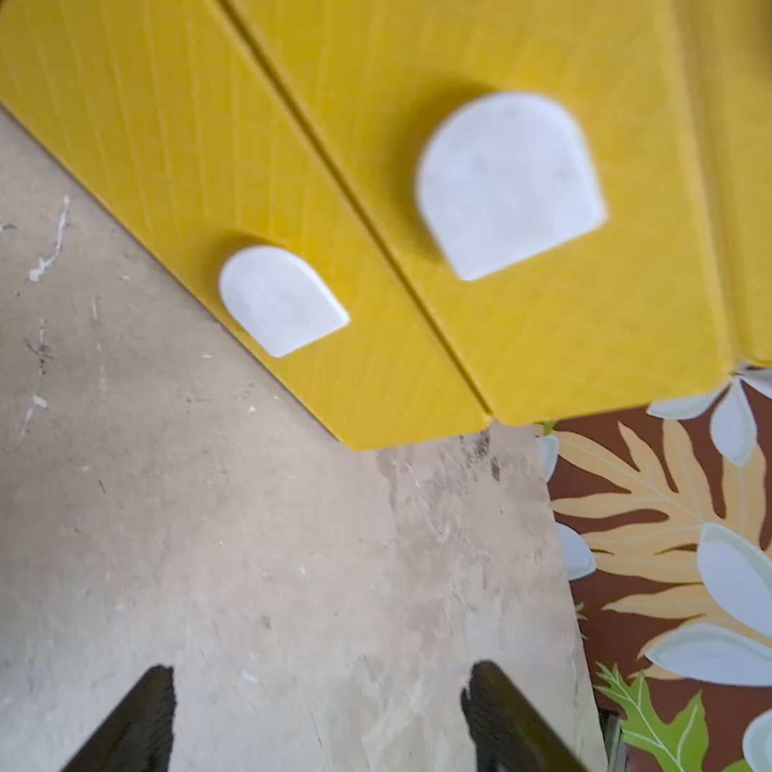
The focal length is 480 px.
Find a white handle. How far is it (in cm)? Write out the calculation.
Pixel: (507, 197)
Endpoints: (471, 101), (536, 255)
Size in the image = √((536 - 471)² + (255 - 101)²) = 167 px
Actual size ≈ 3.2 cm
Depth = focal length · actual size / size in the image = 480 · 3.2 / 167 = 9.2 cm
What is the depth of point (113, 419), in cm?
14.6
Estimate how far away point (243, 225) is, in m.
0.140
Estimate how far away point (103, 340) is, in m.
0.148
